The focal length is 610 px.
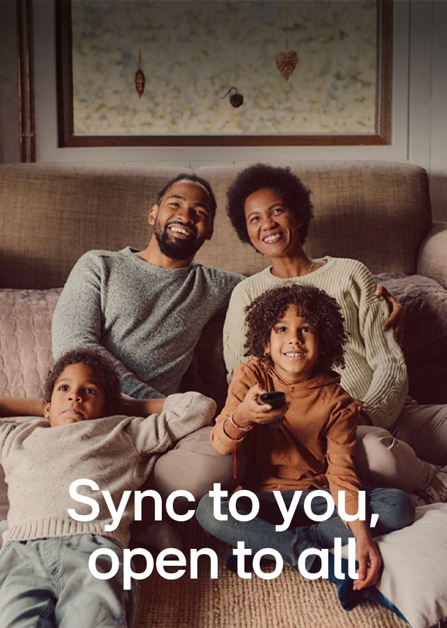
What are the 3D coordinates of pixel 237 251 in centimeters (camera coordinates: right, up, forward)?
(4, 18, 179)

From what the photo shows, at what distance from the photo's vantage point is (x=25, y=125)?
7.02 ft

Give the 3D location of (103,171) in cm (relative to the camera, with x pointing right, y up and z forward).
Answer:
(-36, 43, 185)

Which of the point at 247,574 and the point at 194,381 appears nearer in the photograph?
the point at 247,574

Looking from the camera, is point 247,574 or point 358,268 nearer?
point 247,574

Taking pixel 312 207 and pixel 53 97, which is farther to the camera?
pixel 53 97

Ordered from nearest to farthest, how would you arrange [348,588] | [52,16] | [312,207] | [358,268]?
[348,588], [358,268], [312,207], [52,16]

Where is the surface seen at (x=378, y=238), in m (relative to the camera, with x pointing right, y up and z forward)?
(0.47, 0.23, 1.83)

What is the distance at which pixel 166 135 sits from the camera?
7.02 feet

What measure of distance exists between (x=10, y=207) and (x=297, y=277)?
2.88 feet

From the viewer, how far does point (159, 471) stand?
3.70 ft

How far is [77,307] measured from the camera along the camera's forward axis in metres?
1.42

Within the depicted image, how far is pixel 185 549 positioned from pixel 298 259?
70 centimetres

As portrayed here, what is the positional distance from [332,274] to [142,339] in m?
0.47

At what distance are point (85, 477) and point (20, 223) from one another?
94 cm

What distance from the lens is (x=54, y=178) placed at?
180 centimetres

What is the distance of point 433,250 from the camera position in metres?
1.75

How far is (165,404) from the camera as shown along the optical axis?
48.1 inches

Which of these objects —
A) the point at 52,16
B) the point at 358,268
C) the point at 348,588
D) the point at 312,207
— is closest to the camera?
the point at 348,588

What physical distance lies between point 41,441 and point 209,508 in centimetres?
33

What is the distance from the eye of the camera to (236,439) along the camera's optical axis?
1065 mm

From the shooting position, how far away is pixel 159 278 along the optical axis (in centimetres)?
150

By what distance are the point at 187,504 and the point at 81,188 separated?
3.45 ft
